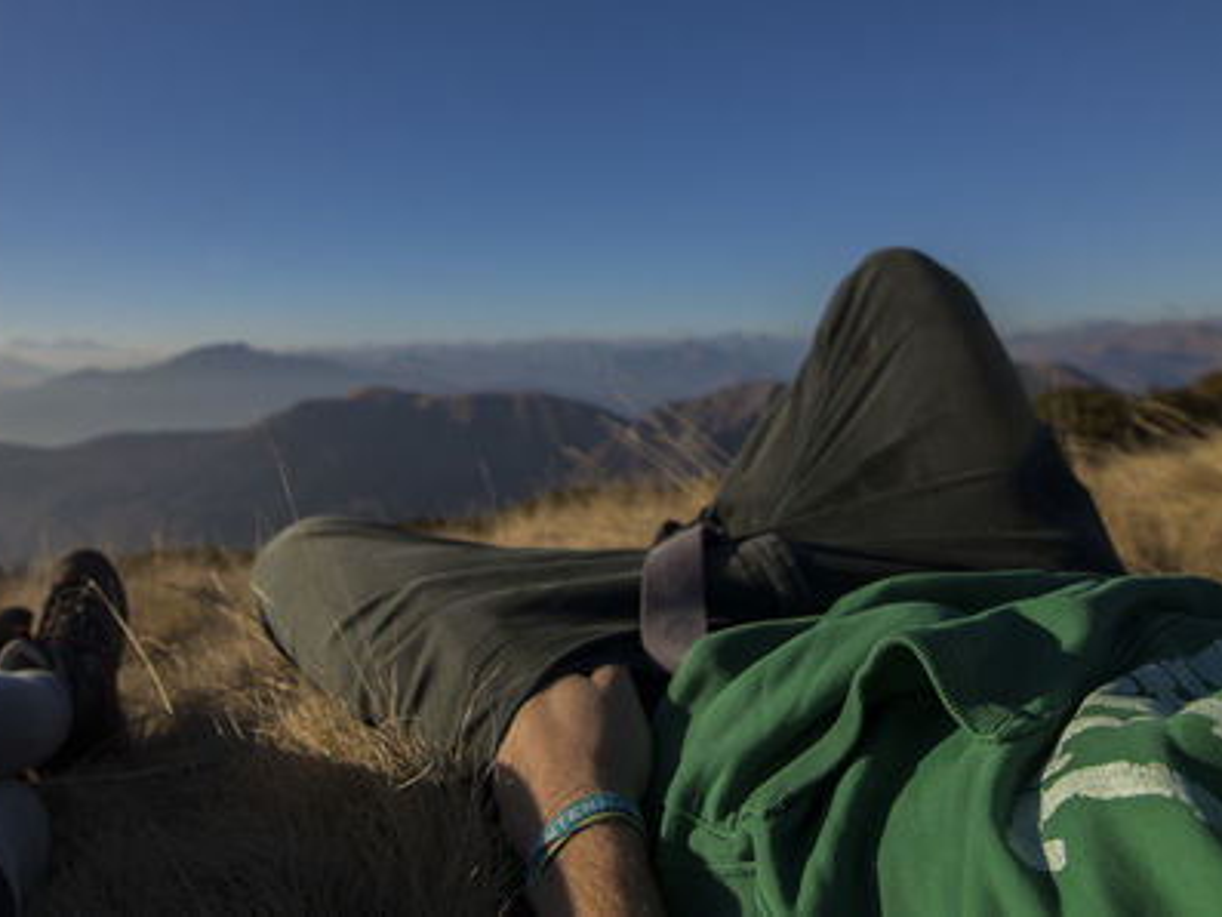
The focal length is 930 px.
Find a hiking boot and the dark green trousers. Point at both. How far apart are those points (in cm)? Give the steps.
Hiking boot: at (84, 650), depth ≈ 105.2 cm
Dark green trousers: at (777, 527), depth ≈ 97.0 cm
Gap in the image plane ≈ 77.4 cm
Depth gap = 105.2 - 97.0 = 8.2 cm
Distance = √(gap in the image plane² + depth gap²) = √(77.4² + 8.2²) = 77.8 cm
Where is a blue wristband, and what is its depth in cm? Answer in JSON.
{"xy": [574, 826], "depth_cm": 59.8}
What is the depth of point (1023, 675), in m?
0.502
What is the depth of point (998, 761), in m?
0.472
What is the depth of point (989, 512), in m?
0.871
